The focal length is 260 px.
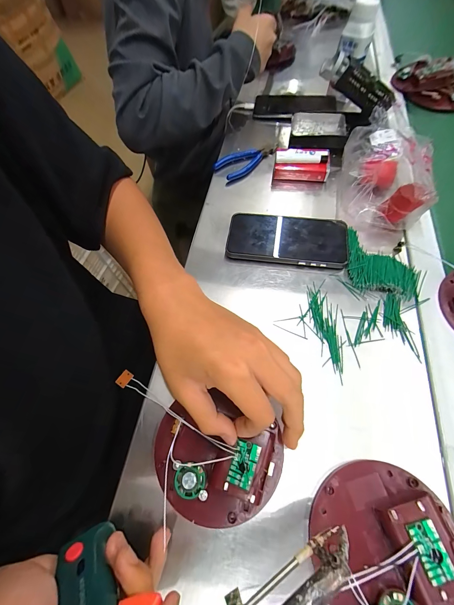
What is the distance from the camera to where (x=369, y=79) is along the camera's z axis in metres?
0.39

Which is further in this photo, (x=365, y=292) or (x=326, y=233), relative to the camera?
(x=326, y=233)

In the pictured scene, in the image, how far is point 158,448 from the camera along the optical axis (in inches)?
10.07

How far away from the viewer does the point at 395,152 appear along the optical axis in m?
0.33

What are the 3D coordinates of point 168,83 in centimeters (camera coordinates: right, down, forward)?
(-9.7, -36.3, 43.6)

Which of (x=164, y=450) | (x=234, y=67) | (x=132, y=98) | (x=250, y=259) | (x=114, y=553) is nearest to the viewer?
(x=114, y=553)

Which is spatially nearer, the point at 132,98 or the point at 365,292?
the point at 365,292

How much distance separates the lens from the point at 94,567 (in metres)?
0.18

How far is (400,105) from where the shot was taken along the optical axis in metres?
0.38

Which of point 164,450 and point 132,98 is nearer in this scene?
point 164,450

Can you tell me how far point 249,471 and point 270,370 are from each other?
3.94 inches

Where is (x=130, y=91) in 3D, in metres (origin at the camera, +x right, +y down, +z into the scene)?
(-0.154, -0.338, 0.421)

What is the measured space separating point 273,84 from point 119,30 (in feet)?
1.17

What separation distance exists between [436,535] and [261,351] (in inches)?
7.75

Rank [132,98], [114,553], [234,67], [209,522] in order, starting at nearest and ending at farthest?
1. [114,553]
2. [209,522]
3. [132,98]
4. [234,67]

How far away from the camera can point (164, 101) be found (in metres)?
0.45

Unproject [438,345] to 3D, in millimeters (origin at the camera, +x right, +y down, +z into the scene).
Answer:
(238, 49, 295)

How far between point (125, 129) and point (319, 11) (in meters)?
0.63

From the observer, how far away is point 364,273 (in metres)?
0.33

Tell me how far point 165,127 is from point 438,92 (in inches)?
19.93

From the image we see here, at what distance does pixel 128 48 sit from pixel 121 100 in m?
0.07

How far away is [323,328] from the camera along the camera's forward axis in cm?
31.1

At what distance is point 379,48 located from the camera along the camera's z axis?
24.36 inches
